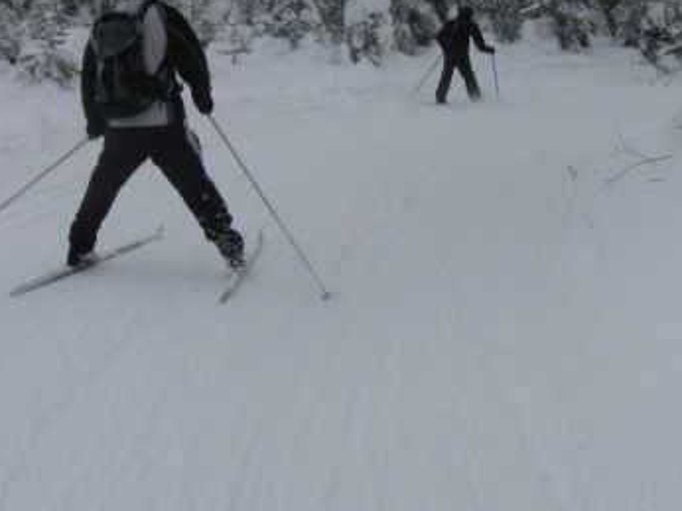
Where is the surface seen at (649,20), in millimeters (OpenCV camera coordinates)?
(9590, -7349, 28749)

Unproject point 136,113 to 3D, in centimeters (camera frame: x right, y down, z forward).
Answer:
(-129, -90, 564)

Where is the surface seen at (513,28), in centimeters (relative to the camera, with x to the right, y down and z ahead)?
(678, -896, 3593)

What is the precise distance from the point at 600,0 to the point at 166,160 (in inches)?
1363

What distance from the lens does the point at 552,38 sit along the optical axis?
35566mm

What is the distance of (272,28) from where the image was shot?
26.8 meters

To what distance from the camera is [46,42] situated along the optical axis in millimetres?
16365

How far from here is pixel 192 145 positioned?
19.3 ft

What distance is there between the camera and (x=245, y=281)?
6.02 metres

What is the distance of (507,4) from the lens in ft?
116

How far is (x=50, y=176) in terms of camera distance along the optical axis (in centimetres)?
926

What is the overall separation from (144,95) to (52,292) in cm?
136

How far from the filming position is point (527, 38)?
116 ft

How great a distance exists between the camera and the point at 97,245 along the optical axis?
22.2ft
